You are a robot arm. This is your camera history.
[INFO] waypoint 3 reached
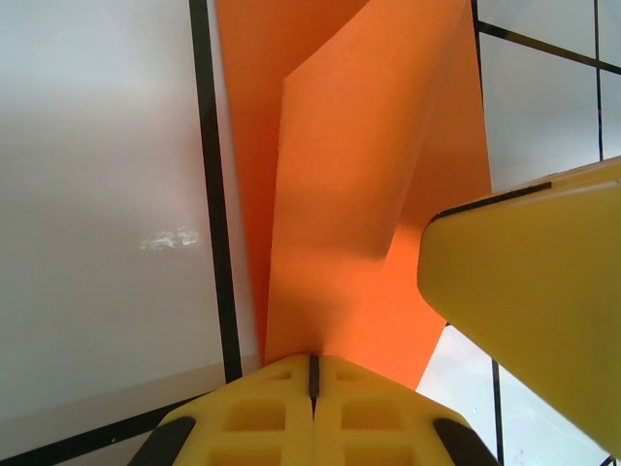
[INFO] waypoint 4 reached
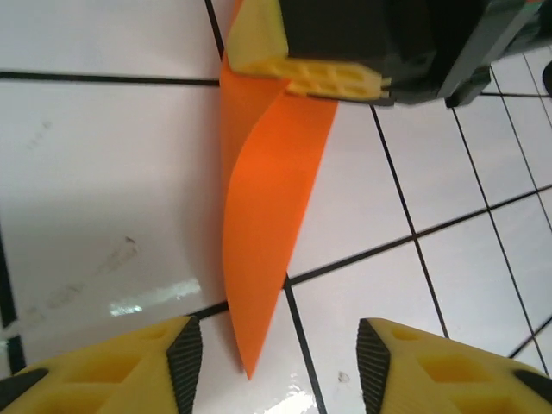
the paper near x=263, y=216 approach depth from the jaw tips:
7cm
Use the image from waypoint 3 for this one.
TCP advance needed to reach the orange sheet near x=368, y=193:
2cm
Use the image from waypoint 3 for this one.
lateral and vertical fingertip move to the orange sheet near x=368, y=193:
right 1cm and up 4cm
